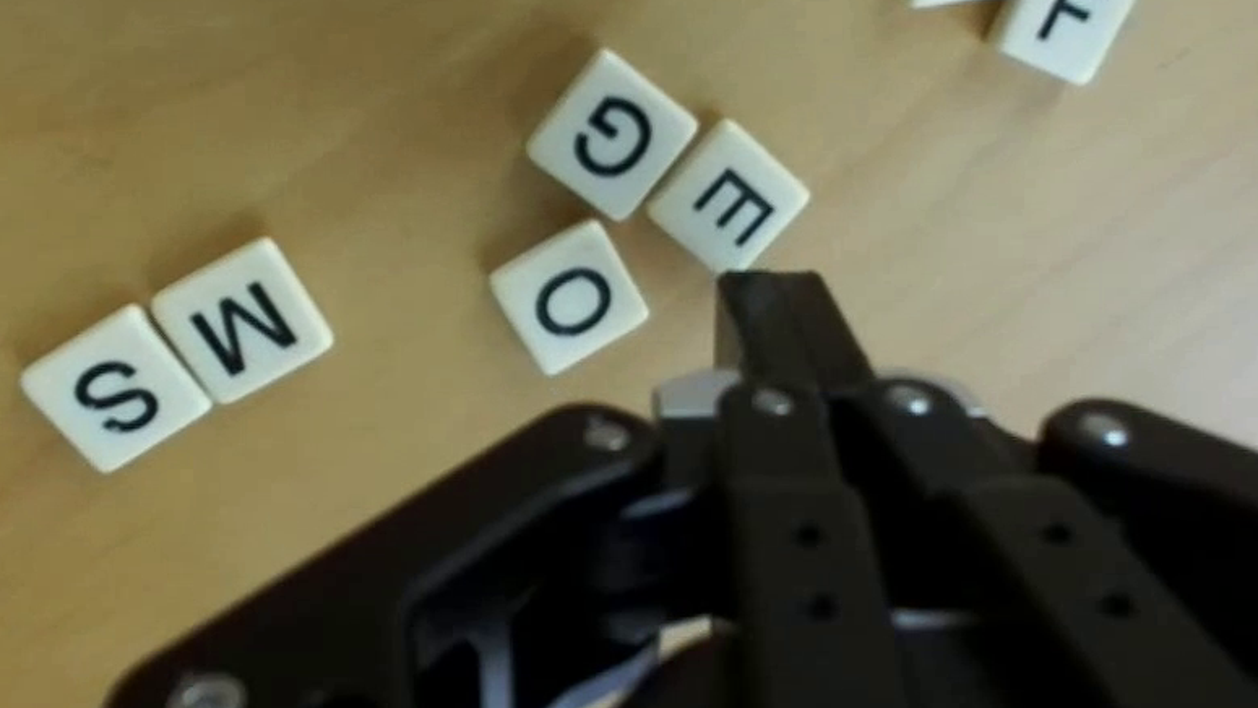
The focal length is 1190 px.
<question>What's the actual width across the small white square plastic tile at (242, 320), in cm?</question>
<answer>1.9 centimeters</answer>
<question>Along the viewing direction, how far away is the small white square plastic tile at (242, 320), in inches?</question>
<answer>6.4 inches</answer>
